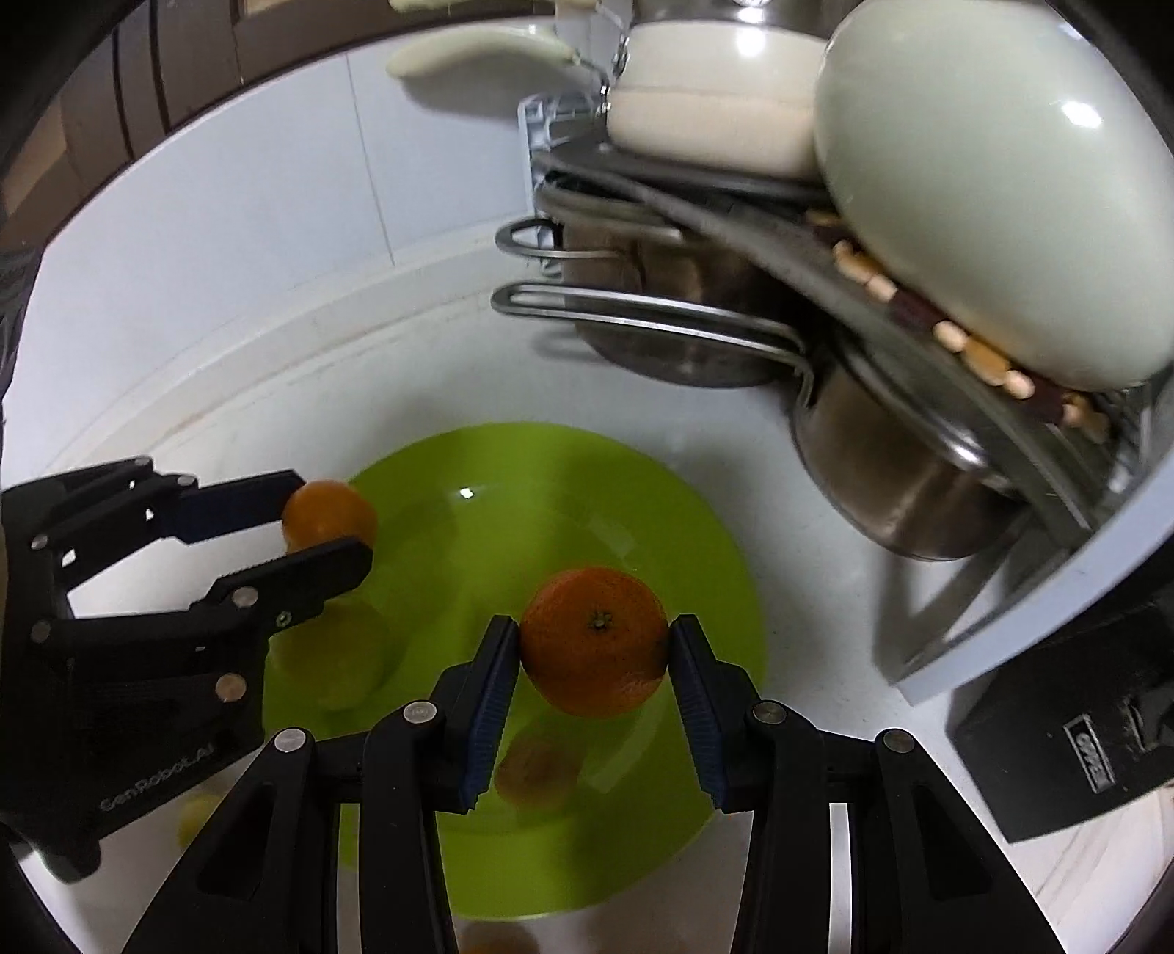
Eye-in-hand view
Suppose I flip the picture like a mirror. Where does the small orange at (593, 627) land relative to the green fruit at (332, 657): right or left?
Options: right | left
left
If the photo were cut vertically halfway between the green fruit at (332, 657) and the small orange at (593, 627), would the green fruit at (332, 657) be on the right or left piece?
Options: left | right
left
